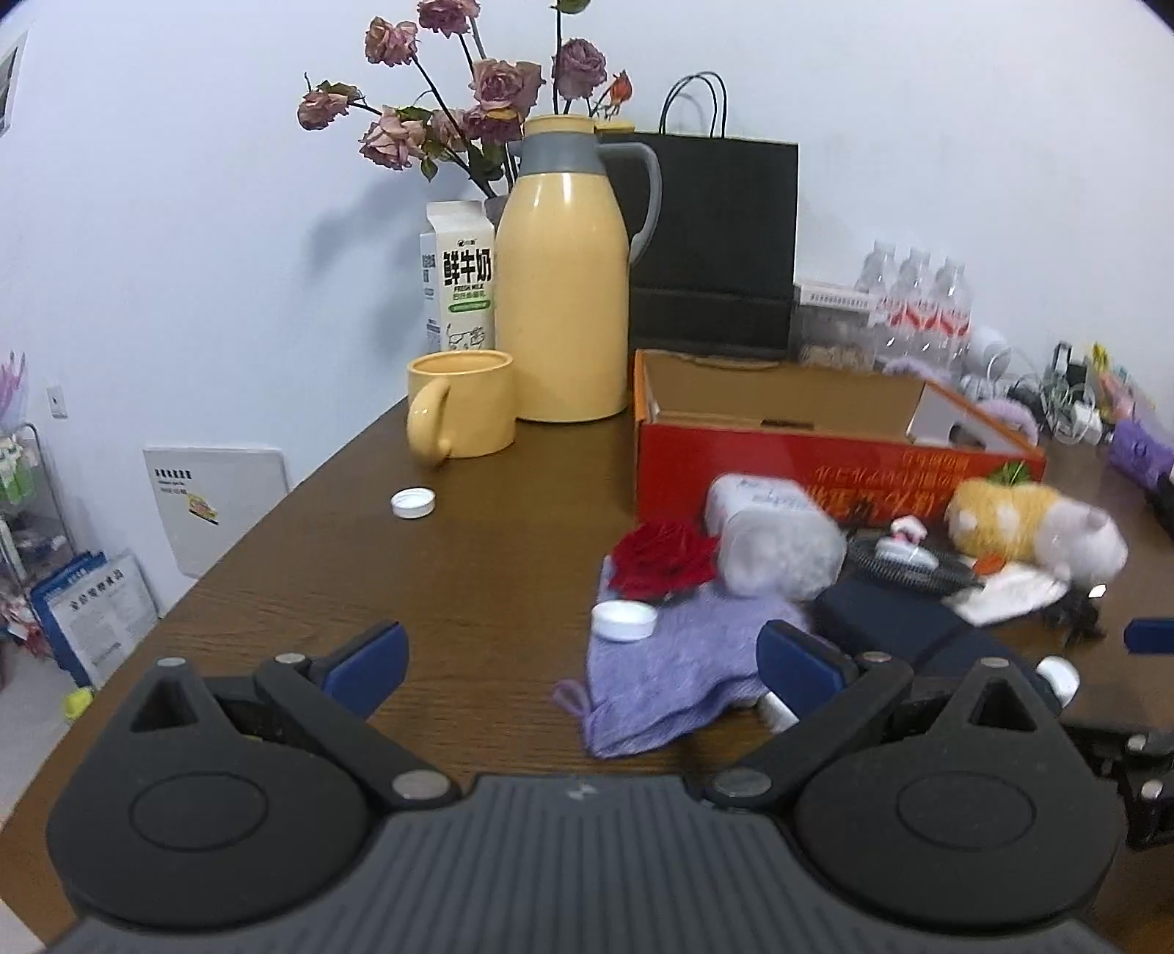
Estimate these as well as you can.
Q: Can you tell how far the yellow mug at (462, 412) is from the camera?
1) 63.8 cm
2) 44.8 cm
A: 2
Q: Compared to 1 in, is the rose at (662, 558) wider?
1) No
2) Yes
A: 2
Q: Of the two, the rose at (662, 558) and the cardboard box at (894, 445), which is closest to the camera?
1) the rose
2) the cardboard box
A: 1
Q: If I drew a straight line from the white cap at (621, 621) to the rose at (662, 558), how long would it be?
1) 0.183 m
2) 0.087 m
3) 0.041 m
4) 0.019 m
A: 3
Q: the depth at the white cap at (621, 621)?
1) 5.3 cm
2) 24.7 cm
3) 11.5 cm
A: 2
